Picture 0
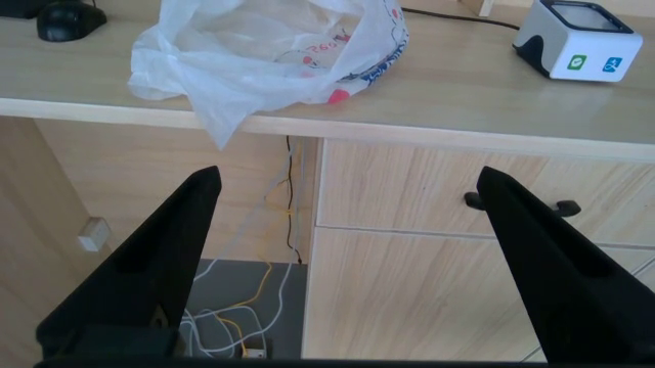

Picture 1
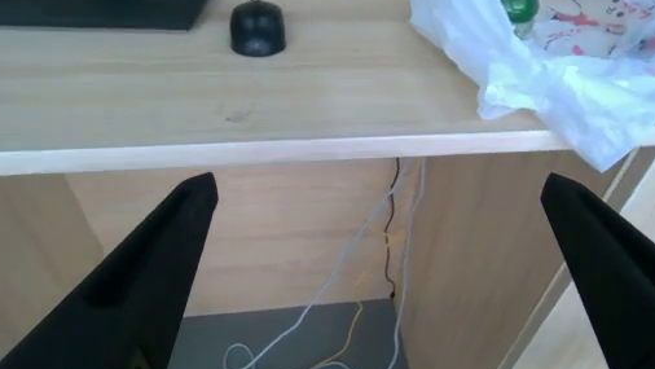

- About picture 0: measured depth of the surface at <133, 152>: 36.5 inches
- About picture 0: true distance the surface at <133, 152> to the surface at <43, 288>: 18.3 inches
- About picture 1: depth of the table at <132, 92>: 13.4 inches
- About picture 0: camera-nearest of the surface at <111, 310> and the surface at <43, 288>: the surface at <111, 310>
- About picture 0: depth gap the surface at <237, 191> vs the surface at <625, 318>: 37.2 inches
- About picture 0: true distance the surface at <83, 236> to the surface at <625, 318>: 50.9 inches
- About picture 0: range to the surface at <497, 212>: 4.8 inches
